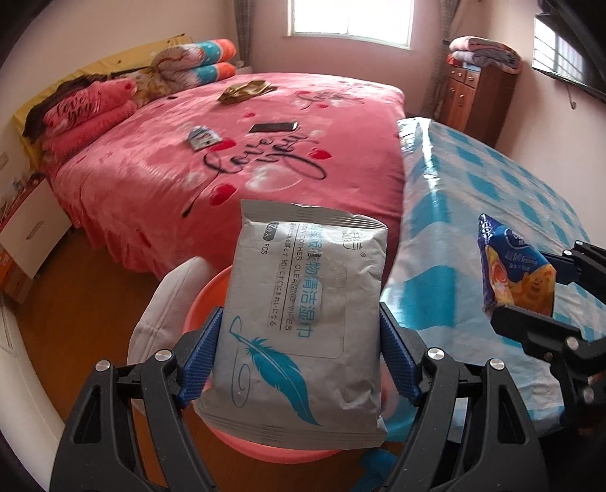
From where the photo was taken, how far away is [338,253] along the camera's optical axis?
121mm

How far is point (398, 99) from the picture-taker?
39.59 inches

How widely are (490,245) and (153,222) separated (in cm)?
55.0

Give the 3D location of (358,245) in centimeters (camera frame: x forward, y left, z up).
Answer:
(12.6, -3.3, 0.1)

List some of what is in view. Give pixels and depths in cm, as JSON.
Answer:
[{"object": "small crumpled wrapper", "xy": [203, 136], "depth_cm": 57.6}, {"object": "orange basin", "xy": [211, 299], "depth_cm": 24.1}, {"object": "pink bed", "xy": [265, 158], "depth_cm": 47.5}, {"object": "dark phone", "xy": [274, 126], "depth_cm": 62.2}]

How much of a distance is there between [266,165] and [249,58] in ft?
9.555

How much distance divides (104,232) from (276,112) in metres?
0.744

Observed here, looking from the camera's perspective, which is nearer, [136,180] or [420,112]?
[136,180]

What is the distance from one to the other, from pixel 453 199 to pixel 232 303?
0.261 meters

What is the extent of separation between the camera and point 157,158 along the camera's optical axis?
536mm

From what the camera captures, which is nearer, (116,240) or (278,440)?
(278,440)

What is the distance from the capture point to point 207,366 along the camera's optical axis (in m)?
0.084

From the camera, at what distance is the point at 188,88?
1.305m

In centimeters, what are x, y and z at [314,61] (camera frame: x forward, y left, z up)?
(207.3, -18.0, 218.1)

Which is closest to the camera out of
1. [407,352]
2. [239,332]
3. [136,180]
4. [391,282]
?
[407,352]

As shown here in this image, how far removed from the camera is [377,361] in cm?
9.4

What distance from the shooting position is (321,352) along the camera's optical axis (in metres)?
0.093

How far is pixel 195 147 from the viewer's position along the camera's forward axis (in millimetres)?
552
